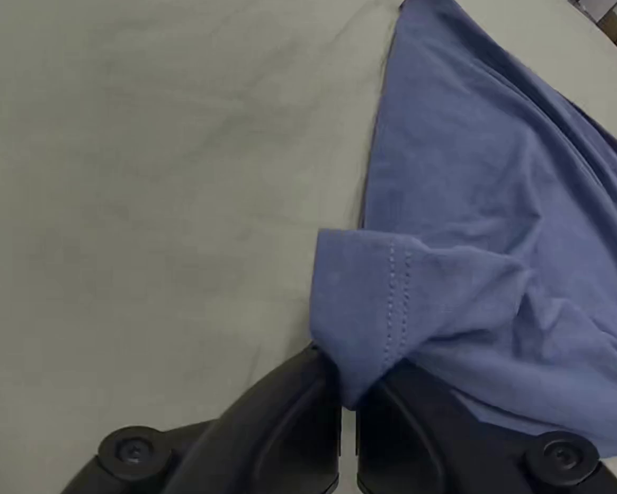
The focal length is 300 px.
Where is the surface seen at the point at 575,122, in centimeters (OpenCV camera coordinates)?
(24.4, -10.7, 18.4)

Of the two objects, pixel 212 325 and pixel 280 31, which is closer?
pixel 212 325

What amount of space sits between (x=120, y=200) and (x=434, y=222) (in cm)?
16.3

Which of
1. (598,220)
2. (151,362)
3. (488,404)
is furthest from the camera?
(598,220)

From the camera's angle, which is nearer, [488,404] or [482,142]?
[488,404]

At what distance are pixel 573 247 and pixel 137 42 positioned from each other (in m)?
0.346

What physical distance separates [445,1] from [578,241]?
9.53 inches

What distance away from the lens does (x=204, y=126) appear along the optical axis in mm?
145

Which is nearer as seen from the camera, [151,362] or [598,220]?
[151,362]

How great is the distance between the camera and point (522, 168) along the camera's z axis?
0.540 feet

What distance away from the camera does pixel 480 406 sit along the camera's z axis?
135 millimetres

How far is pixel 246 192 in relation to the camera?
13.9 cm

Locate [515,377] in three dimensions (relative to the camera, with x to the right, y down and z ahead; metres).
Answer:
(0.110, 0.077, 0.132)

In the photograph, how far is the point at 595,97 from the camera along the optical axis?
0.828ft

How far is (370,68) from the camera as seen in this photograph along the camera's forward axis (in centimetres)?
17.6

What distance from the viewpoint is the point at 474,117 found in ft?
0.589

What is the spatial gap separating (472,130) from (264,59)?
149mm

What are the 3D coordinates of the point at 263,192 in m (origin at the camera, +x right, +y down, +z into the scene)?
(-0.022, -0.025, 0.140)

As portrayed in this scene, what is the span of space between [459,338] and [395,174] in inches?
3.78

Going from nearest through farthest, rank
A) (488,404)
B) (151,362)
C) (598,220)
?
(151,362) < (488,404) < (598,220)

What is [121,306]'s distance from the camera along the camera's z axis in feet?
0.381

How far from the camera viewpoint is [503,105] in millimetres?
185
